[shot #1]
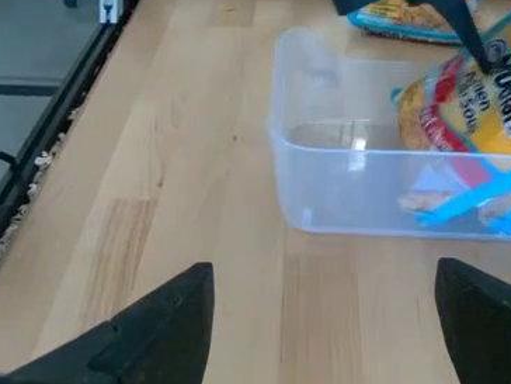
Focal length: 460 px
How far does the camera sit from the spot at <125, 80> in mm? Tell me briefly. About 453 mm.
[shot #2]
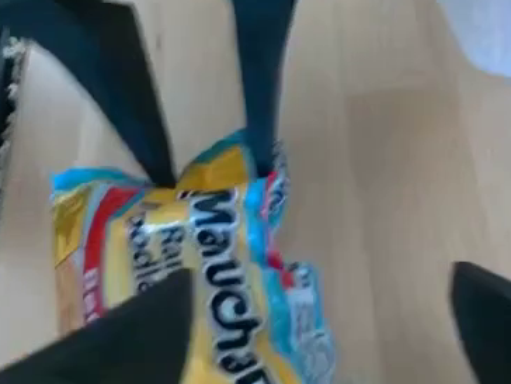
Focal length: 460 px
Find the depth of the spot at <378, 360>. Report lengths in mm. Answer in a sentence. The depth is 166 mm.
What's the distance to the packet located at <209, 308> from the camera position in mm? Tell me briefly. About 139 mm.
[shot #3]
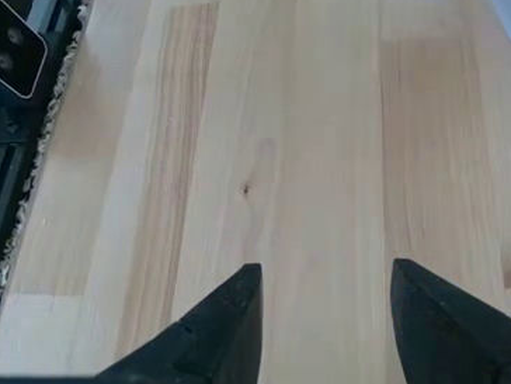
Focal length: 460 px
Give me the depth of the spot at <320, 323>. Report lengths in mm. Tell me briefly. Estimated at 188 mm.
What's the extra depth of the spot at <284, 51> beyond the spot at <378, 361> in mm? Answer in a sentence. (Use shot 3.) That's about 79 mm.
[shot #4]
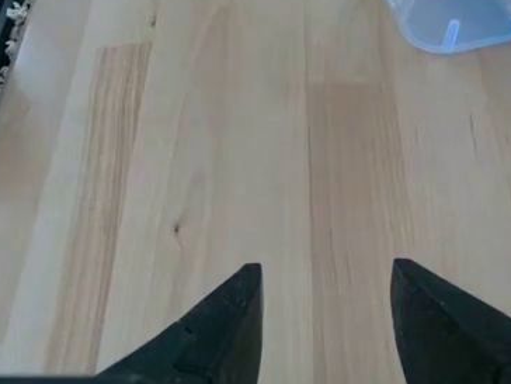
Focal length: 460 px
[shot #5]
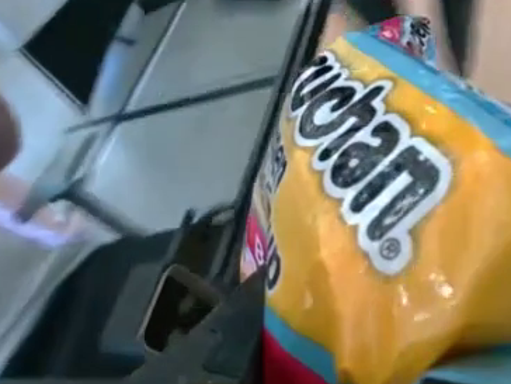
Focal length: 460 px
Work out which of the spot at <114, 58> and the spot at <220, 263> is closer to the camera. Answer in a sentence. The spot at <220, 263> is the nearer one.
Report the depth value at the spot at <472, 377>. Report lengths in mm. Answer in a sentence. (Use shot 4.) I'd say 65 mm.
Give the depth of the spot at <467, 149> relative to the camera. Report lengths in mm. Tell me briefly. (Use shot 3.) 205 mm or so.
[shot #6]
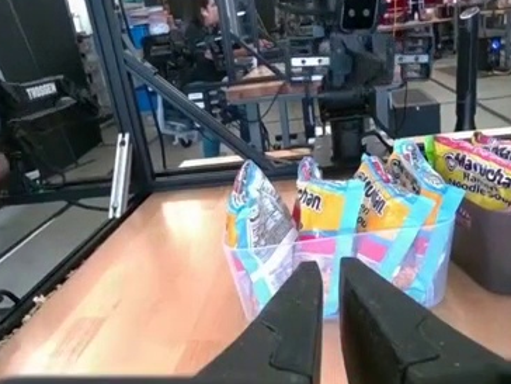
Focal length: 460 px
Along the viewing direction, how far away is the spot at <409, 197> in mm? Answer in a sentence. It's 350 mm away.
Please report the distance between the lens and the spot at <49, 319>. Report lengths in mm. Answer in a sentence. I'd estimate 468 mm.
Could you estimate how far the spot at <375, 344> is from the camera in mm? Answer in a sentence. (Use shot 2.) It's roughly 168 mm from the lens.
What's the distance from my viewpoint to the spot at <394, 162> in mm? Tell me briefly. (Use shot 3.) 211 mm, roughly.
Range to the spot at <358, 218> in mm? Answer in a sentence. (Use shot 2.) Its depth is about 188 mm.
